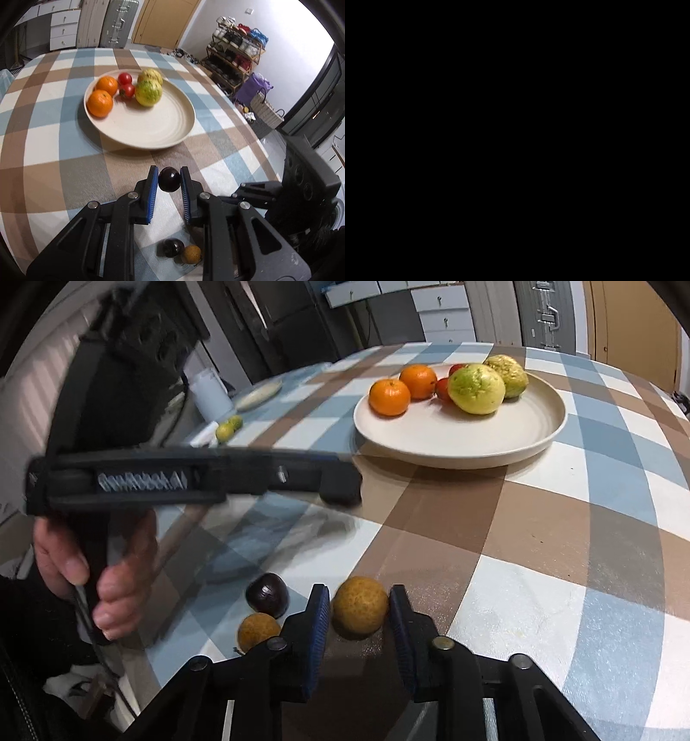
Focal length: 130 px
[request] Work out how far the cream plate at (151, 121) is from the camera's viewpoint. Tell me briefly.
[reply] The depth is 0.225 m.
[request] distance from the dark purple round fruit at (169, 179) to the spot at pixel (171, 239)? Tell me briefly.
[reply] My estimate is 0.072 m.
[request] I need to know which is nearer the camera, the spot at pixel (263, 65) or the spot at pixel (238, 221). Tell me briefly.
[reply] It's the spot at pixel (238, 221).
[request] between the shoe rack at (235, 54) and the dark purple round fruit at (169, 179) which is further from camera
Tell me briefly.
[reply] Looks like the shoe rack.
[request] How much distance separates the camera from the spot at pixel (102, 154)? Tell me briefly.
[reply] 0.160 m from the camera.
